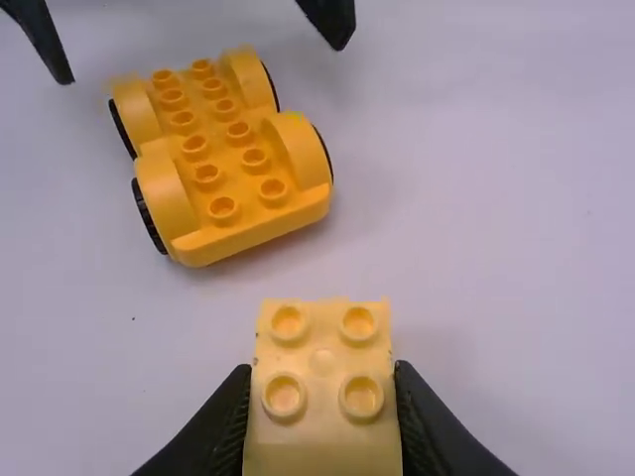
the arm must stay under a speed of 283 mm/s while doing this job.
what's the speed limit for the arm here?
283 mm/s
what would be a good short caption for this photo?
toy brick held near a yellow wheeled base
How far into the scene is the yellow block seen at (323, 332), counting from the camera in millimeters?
92mm.
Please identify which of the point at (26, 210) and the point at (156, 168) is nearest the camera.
The point at (156, 168).
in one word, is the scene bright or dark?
bright
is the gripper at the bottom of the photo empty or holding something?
it's holding a pale yellow block with studs on top.
